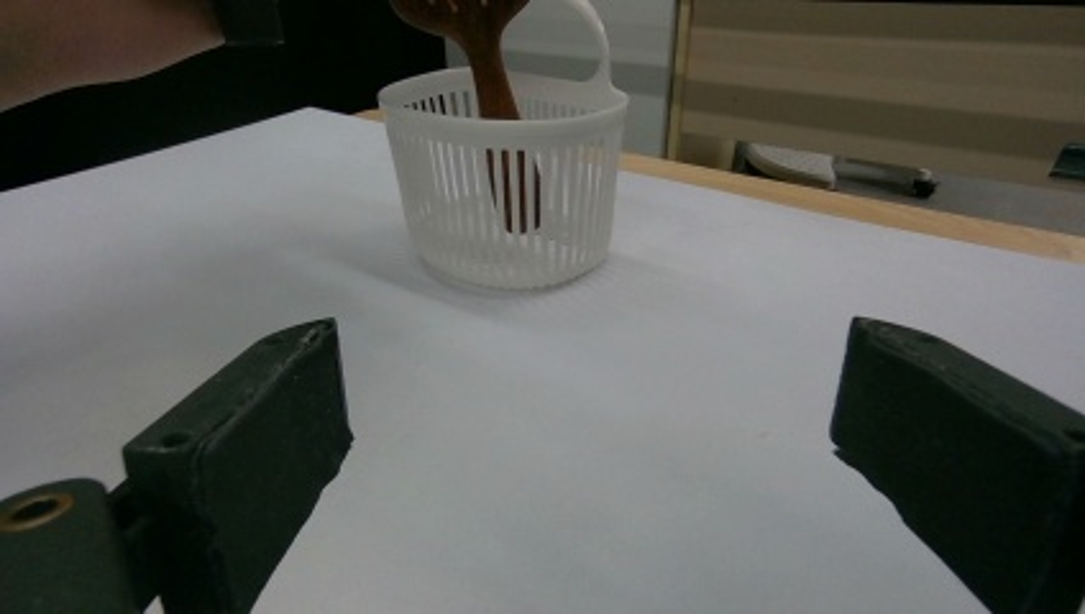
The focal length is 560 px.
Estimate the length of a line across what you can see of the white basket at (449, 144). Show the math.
Actual size ≈ 12.5 cm
Edge pixels: (402, 195), (623, 122)
Size in pixels = √((623 − 402)² + (195 − 122)²) = 233 px
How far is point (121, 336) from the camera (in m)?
0.28
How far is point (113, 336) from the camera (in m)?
0.28
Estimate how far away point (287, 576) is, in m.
0.17
